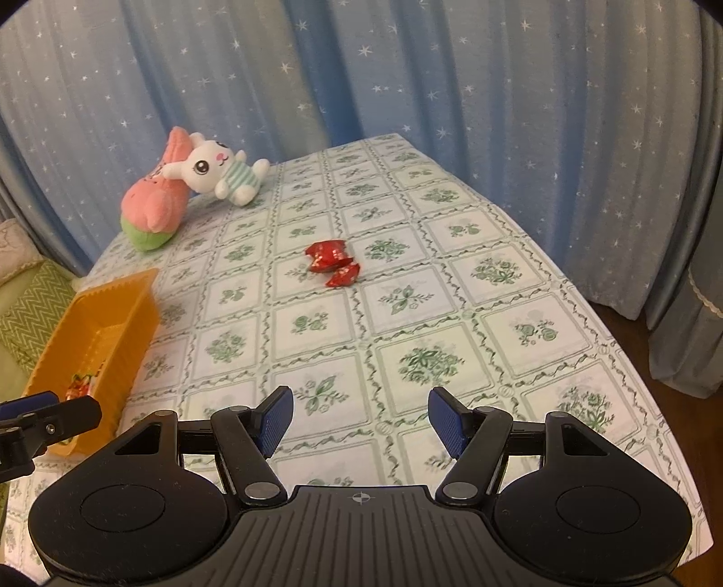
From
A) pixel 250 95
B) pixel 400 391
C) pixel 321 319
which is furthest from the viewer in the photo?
pixel 250 95

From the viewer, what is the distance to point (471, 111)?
703mm

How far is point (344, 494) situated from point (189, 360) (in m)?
0.353

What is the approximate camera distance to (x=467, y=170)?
83.3 cm

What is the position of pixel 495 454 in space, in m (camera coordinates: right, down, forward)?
(0.031, 0.033, 0.069)

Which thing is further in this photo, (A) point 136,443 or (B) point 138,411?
(B) point 138,411

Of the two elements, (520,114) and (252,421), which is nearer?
(252,421)

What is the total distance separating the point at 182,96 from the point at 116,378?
76.9 centimetres

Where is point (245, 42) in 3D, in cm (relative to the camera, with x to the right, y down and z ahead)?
(-27.8, -65.5, 58.5)

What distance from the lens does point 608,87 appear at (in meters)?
0.580

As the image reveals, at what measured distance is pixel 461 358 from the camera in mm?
278

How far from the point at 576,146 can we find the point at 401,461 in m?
0.938

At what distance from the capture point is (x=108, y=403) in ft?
0.936

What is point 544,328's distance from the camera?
0.902 feet

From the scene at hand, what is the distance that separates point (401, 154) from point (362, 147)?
0.128m

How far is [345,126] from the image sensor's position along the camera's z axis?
2.501 feet

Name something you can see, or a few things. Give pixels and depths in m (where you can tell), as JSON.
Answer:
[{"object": "white rabbit plush", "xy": [217, 174], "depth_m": 0.543}, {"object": "pink-and-green plush", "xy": [154, 208], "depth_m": 0.493}, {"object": "green cushion", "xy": [27, 312]}, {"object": "orange plastic tray", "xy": [97, 316], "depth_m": 0.429}]

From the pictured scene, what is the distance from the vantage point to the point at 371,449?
241 millimetres
